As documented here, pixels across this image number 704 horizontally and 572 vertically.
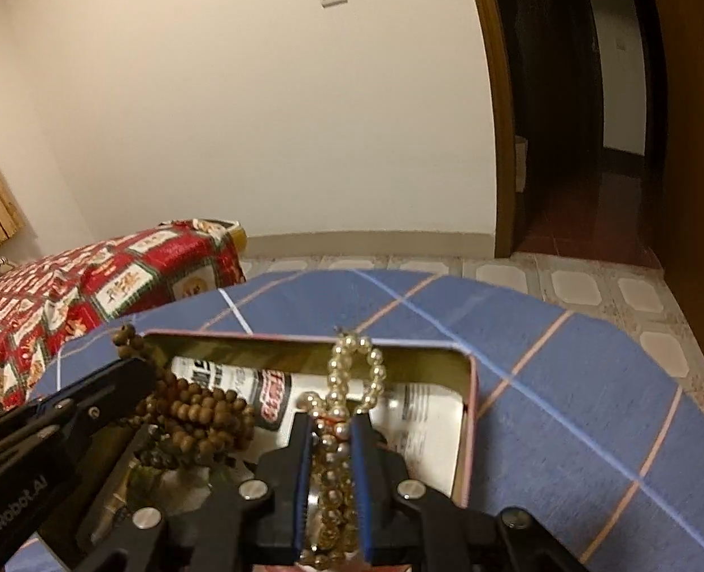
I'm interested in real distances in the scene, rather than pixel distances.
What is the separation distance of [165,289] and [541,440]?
42.6 cm

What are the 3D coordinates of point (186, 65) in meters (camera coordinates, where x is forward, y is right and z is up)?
(1.063, -0.625, 0.913)

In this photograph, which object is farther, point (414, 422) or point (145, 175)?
point (145, 175)

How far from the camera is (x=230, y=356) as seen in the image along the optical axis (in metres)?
0.19

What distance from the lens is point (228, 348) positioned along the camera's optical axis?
182 mm

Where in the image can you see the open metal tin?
[469, 403]

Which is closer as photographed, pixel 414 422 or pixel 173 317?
pixel 414 422

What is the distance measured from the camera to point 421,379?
0.526ft

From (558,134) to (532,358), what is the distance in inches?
108.27

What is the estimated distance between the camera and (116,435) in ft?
0.52

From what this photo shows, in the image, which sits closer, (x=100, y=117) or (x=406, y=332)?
(x=406, y=332)

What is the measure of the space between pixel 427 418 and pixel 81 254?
822 mm

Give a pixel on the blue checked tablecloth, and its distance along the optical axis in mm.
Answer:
(590,380), 146 mm

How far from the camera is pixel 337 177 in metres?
1.27

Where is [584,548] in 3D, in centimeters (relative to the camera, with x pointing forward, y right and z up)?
(8.6, 10.0, -10.0)

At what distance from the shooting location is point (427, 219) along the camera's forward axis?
51.07 inches

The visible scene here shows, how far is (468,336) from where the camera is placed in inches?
7.54

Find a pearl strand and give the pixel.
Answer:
[356,358]

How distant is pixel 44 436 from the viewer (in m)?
0.07

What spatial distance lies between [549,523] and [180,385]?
7.26 inches
